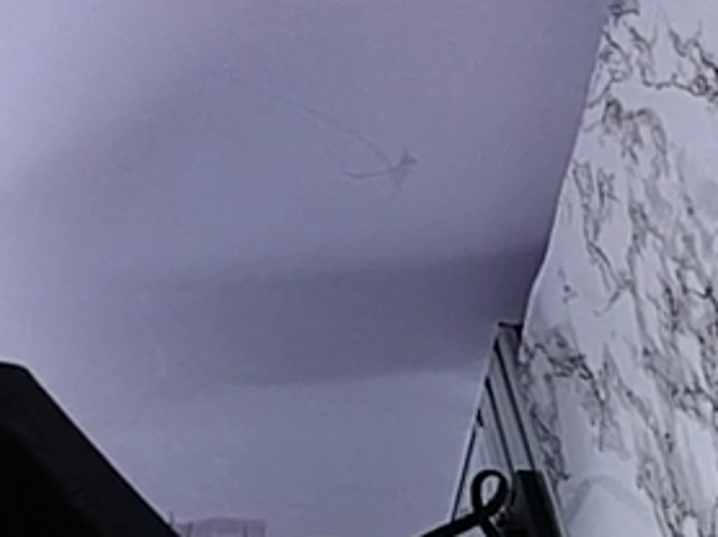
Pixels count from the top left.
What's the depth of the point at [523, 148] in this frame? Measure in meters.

About 0.510 meters.

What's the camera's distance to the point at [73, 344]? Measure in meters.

About 0.569 meters.

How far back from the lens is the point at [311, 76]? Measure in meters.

About 0.482 meters.

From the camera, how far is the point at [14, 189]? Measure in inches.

About 20.0 inches.

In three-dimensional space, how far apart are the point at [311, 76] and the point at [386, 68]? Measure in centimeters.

About 4.1 centimeters.

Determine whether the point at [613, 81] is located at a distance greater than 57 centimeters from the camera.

No.

